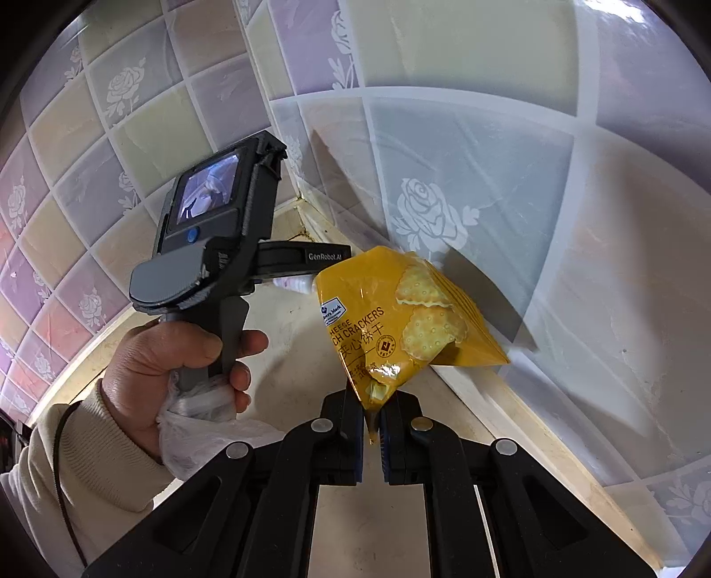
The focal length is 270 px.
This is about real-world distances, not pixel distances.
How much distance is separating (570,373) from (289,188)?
31.9 cm

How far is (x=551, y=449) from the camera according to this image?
0.371 ft

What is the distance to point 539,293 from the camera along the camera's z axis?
9.2 cm

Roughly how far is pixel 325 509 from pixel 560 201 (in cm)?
20.9

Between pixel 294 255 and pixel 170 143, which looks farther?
pixel 170 143

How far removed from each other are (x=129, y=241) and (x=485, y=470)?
373 mm

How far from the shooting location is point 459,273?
0.13 metres

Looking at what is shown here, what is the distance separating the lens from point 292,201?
31.1 centimetres

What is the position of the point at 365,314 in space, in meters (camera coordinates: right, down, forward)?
(0.002, 0.003, 0.102)

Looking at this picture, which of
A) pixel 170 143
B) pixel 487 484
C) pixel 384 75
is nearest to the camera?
pixel 487 484

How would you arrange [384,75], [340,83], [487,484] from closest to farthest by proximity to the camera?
1. [487,484]
2. [384,75]
3. [340,83]

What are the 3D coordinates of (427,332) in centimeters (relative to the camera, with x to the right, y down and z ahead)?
(2.3, 0.9, 9.5)

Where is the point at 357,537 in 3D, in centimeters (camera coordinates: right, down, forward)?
(-0.2, 15.1, 13.4)

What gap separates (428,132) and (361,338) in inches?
3.42

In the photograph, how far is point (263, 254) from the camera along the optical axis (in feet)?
0.44

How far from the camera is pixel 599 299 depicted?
67 millimetres

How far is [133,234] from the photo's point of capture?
234mm

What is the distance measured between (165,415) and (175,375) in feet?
0.07

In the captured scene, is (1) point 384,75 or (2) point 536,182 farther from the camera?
(1) point 384,75

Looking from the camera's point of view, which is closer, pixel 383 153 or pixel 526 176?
pixel 526 176

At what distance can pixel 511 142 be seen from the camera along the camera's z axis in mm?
68

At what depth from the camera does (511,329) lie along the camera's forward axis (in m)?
0.12
